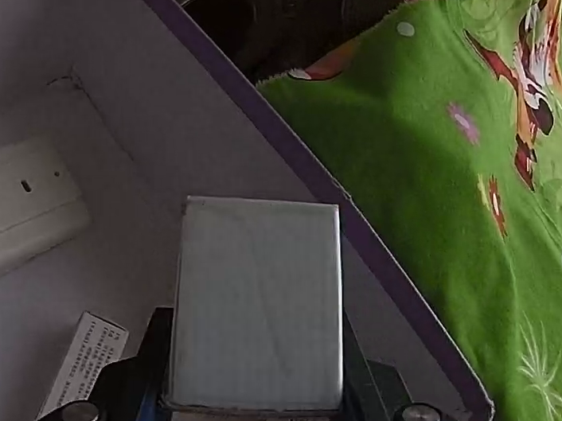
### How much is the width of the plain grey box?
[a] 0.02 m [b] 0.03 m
b

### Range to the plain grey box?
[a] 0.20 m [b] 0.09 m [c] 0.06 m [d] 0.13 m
b

